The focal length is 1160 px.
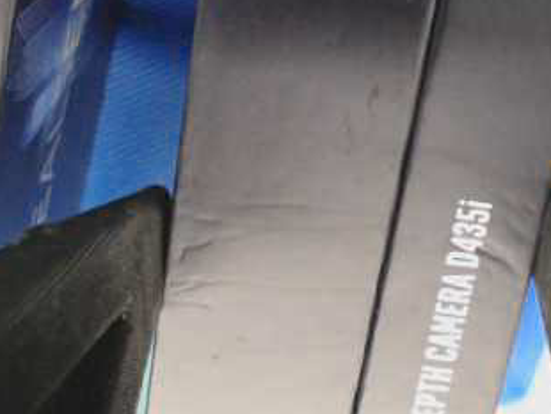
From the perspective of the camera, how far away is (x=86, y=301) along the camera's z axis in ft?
0.411

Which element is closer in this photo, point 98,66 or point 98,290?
point 98,290

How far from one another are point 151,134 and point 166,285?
0.097 meters

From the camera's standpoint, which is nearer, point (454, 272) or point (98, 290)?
point (98, 290)

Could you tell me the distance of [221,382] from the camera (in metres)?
0.174

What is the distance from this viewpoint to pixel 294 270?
164 mm

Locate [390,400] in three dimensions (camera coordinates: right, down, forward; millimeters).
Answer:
(17, 29, 174)

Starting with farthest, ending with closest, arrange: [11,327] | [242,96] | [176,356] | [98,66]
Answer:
[98,66]
[176,356]
[242,96]
[11,327]

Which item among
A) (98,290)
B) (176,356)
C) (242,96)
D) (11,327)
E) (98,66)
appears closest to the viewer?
(11,327)

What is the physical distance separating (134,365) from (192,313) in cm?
2.3

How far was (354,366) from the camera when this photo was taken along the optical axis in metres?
0.171

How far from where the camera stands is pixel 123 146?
0.855ft

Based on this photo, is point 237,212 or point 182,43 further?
point 182,43

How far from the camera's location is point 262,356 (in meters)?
0.171

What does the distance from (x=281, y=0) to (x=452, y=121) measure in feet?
0.091

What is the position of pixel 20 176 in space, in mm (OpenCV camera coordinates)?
(-43, -5, 197)

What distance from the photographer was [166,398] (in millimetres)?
176

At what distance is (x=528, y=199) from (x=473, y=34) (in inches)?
0.96

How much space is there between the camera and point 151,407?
0.579ft

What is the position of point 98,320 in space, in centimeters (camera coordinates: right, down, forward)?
(-1.9, 1.3, 13.0)

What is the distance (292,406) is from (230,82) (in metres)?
0.053

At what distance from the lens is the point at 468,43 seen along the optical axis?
0.485 feet
